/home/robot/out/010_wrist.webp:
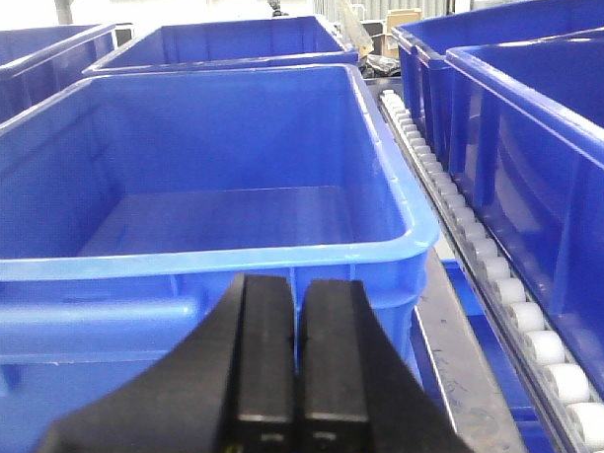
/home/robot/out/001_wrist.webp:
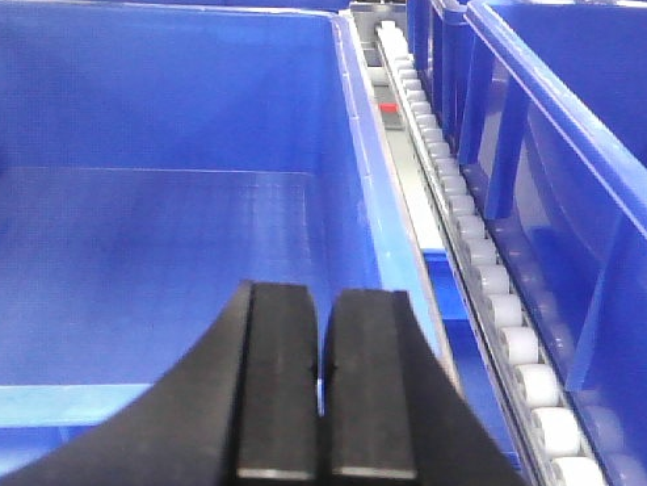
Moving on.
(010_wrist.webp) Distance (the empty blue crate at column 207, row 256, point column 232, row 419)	141 millimeters
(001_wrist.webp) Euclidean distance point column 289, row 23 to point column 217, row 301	241 millimeters
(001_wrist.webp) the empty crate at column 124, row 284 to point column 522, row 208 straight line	309 millimeters
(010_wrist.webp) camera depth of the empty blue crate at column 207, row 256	212 millimeters
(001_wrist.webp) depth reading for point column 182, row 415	80 millimeters
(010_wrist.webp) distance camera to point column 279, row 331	100 millimeters
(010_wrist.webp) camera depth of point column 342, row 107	575 millimeters
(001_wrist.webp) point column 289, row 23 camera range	535 millimeters
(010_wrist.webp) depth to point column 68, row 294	210 millimeters
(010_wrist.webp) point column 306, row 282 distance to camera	219 millimeters
